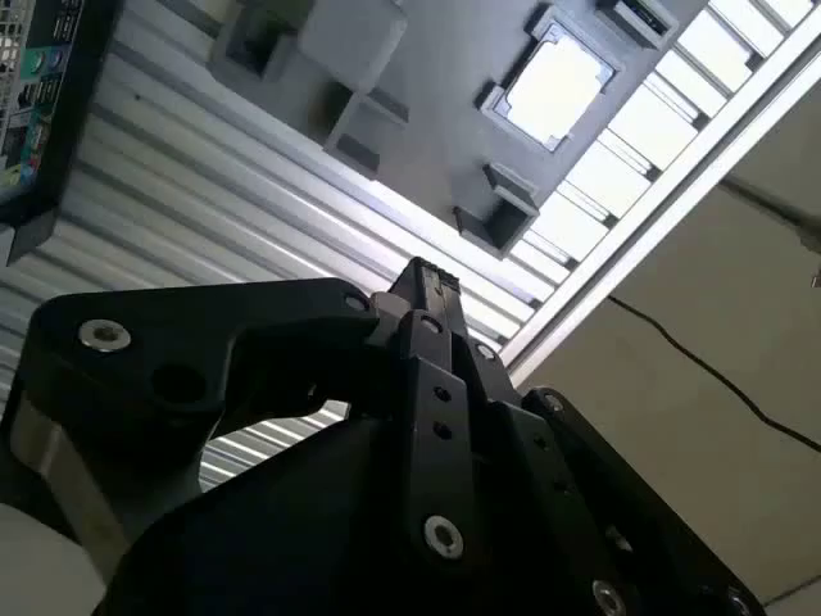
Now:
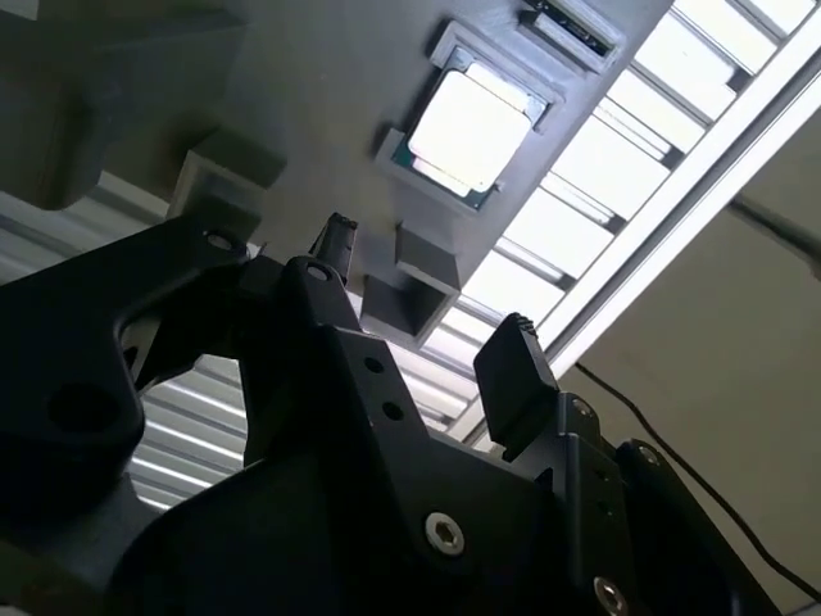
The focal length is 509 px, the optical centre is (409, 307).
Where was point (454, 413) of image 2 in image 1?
[509, 334]
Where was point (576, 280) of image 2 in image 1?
[618, 219]
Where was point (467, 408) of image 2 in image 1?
[520, 329]
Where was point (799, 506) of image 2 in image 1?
[775, 495]
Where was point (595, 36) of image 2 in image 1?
[658, 19]
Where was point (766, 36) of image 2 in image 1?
[776, 28]
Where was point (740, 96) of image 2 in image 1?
[754, 75]
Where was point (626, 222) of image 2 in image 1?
[660, 173]
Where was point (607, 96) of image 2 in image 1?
[655, 70]
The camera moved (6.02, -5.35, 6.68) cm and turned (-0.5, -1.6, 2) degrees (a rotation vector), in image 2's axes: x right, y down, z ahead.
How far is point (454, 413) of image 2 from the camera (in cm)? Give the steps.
In image 1: (509, 334)
Lens distortion: small
Without the rotation = (509, 334) rotated by (0.5, 1.6, -2) degrees = (525, 326)
Shift in y = 326 - 413 = -87 px
Pixels from centre = 326 - 307 = 19 px
Depth = (focal length × move down - pixels from centre × move ahead) / shift = (509 × (-5.35) - 19 × 6.68) / (-87) = (-2723.15 - 126.92) / (-87) = -2850.07 / (-87) = 32.8 cm
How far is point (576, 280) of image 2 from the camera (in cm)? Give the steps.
In image 1: (618, 219)
Lens distortion: small
Without the rotation = (618, 219) rotated by (0.5, 1.6, -2) degrees = (632, 206)
Shift in y = 206 - 280 = -74 px
Pixels from centre = 206 - 307 = -101 px
Depth = (focal length × move down - pixels from centre × move ahead) / shift = (509 × (-5.35) - (-101) × 6.68) / (-74) = (-2723.15 - (-674.68)) / (-74) = -2048.47 / (-74) = 27.7 cm
